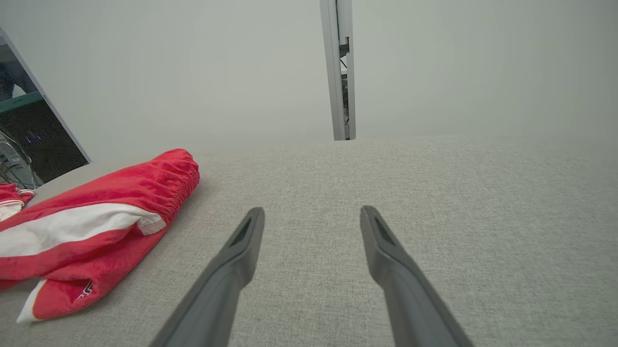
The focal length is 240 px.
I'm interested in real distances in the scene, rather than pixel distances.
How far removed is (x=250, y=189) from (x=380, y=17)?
0.513 m

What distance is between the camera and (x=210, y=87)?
68.1 centimetres

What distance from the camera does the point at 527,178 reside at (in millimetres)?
252

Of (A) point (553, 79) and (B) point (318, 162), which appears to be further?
(A) point (553, 79)

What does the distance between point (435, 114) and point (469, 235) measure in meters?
0.529

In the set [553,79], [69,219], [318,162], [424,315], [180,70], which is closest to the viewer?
[424,315]

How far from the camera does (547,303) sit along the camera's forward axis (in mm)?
148

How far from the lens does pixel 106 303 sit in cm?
19.4

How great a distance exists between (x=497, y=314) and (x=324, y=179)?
205mm

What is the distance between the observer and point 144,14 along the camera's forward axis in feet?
1.958

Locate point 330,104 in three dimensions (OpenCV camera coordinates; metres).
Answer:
(0.060, -0.245, 0.661)

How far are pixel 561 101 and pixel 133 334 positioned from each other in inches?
34.61

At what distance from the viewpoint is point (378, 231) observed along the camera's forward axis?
89 millimetres

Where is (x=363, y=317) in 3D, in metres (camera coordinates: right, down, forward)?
(0.037, 0.084, 0.158)

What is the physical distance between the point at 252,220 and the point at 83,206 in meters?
0.218

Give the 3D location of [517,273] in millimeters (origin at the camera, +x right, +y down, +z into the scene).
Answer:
(151, 59, 167)

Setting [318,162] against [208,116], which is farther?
[208,116]

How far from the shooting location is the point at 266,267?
19.9 cm

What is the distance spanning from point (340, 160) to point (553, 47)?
1.896ft

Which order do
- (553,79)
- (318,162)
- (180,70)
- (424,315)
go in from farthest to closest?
(180,70) → (553,79) → (318,162) → (424,315)

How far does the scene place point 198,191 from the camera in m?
0.316

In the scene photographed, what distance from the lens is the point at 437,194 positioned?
246 millimetres
